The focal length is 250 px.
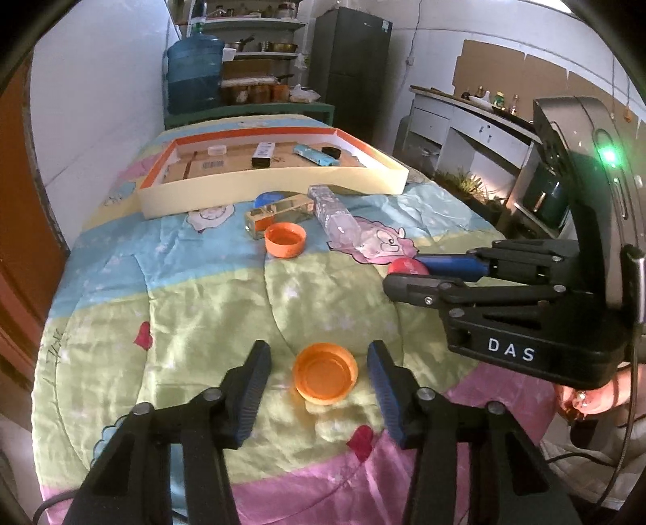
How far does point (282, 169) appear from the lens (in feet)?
0.71

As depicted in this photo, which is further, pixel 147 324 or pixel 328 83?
pixel 328 83

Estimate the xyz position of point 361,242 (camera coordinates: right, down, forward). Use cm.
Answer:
(3.5, -3.2, 20.2)

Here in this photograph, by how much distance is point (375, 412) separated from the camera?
0.11 metres

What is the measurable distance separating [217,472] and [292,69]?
2520 mm

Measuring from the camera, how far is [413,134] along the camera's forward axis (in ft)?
4.43

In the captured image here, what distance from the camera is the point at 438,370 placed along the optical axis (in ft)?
0.41

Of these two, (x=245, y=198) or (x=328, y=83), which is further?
(x=328, y=83)

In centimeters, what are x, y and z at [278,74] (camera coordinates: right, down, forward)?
(-38.6, -193.2, 170.5)

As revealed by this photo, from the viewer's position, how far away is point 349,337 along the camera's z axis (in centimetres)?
13.8

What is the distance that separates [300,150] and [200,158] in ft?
0.51

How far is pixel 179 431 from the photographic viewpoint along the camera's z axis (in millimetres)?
61

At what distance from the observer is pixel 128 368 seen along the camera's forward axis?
10.1 cm

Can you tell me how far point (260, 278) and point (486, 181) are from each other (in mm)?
1661

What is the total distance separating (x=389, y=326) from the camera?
0.15m

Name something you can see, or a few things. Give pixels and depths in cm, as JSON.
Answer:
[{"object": "orange cap", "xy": [325, 372], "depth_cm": 11.7}, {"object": "cartoon-print quilt", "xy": [194, 307], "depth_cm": 13.8}]

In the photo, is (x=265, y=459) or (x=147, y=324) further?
(x=147, y=324)

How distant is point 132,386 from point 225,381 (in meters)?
0.07
